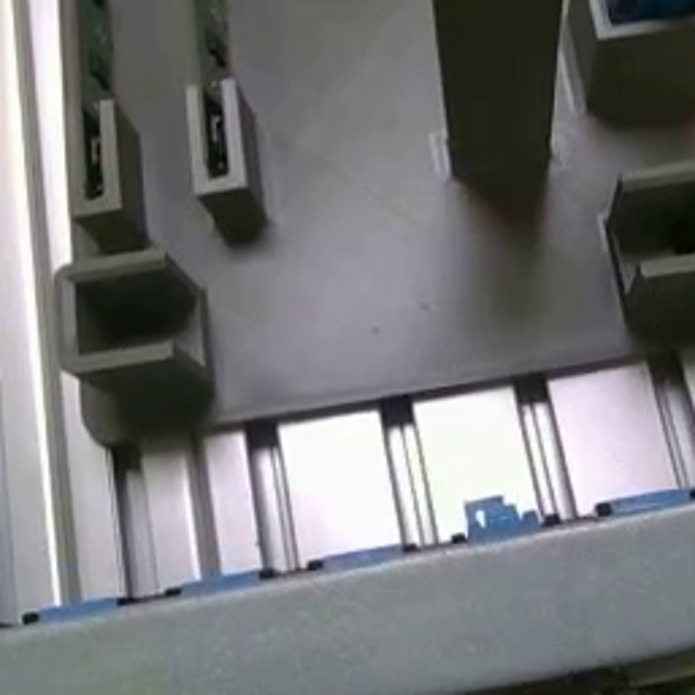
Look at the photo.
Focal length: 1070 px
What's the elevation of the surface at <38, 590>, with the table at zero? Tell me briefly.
It's 0 centimetres up.
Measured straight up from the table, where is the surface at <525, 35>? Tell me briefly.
Its height is 8 centimetres.
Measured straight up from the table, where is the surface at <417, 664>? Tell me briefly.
It's 17 centimetres up.
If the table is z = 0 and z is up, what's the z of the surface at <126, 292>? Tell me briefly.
Its height is 3 centimetres.
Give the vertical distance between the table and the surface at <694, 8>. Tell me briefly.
It's 4 centimetres up.
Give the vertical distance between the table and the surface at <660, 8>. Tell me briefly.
Its height is 5 centimetres.
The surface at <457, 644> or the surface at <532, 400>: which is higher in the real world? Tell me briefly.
It's the surface at <457, 644>.
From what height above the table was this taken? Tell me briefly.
The camera is at 30 centimetres.
